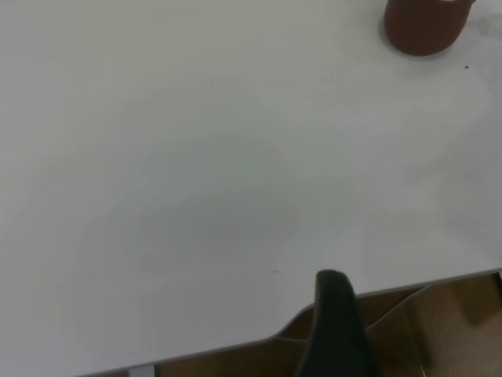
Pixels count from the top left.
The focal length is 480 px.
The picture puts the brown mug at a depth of 544 mm.
